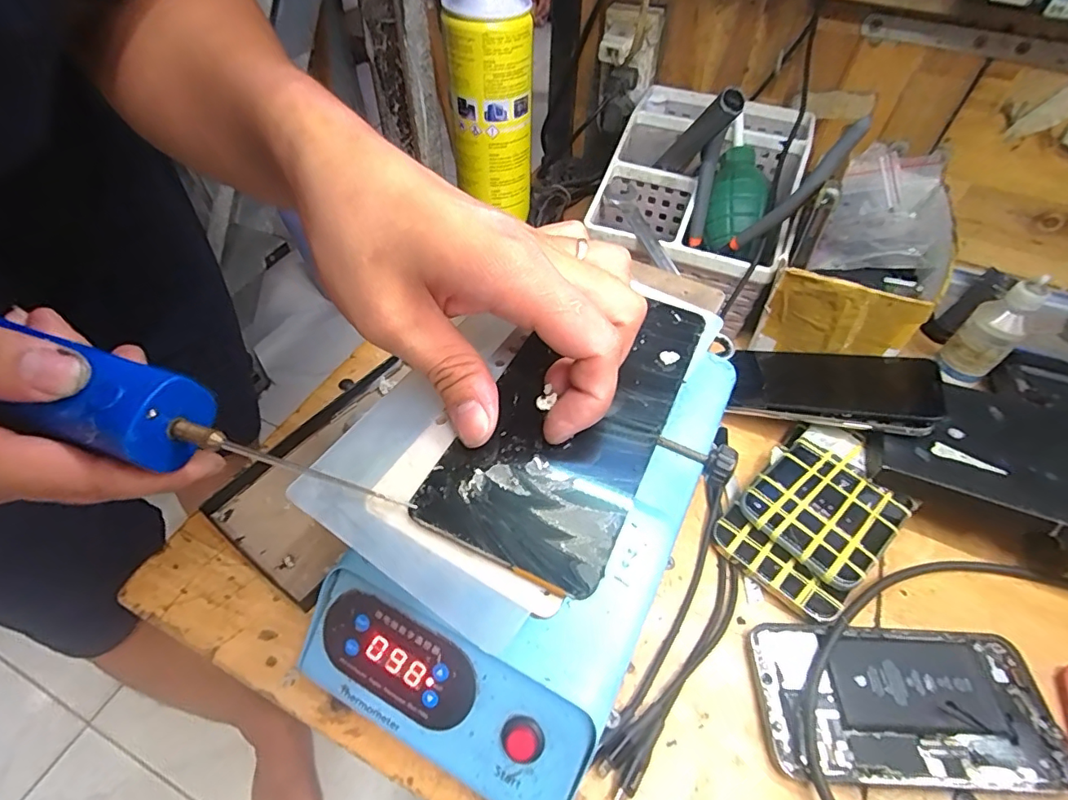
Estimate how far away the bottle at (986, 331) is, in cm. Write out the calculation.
Endpoints: (1046, 275), (946, 382)
Actual size ≈ 10.7 cm
Apparent size = sqrt((1046 - 946)^2 + (382 - 275)^2) = 146 px
Focal length ≈ 520 px
Depth = focal length * actual size / apparent size = 520 * 10.7 / 146 = 38.1 cm
